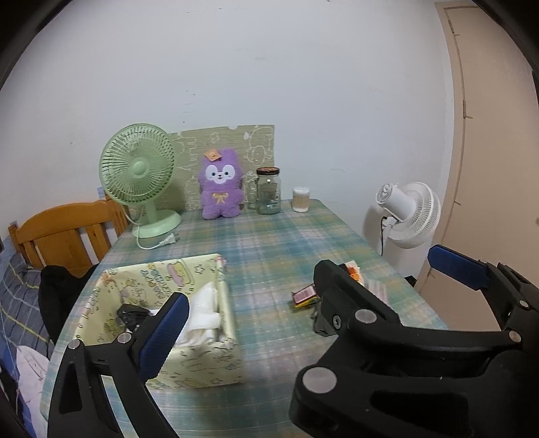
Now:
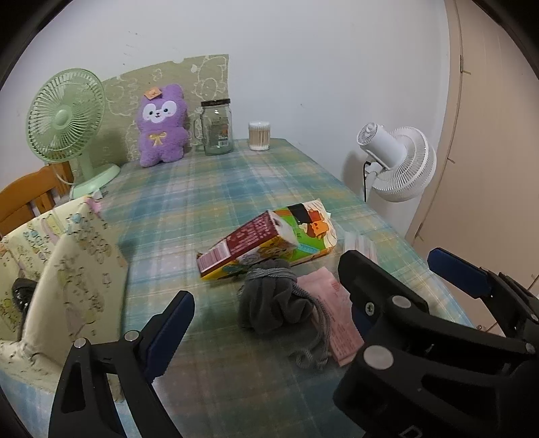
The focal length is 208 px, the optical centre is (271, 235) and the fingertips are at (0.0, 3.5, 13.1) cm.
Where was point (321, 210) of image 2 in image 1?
[355, 266]
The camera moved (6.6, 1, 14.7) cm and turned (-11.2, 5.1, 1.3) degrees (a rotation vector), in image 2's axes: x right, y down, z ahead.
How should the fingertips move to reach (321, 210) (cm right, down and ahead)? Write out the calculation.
Same point in image 1: (355, 266)
Lens distortion: too large to triangulate
Estimated depth ≈ 21.6 cm
Right of the camera ≈ 5.4 cm
Down from the camera ≈ -2.7 cm
Offset = (right, down, depth) − fingertips = (5.4, -2.7, 21.6) − (0.0, 3.5, 13.1) = (5.4, -6.2, 8.5) cm
Between the fingers? no
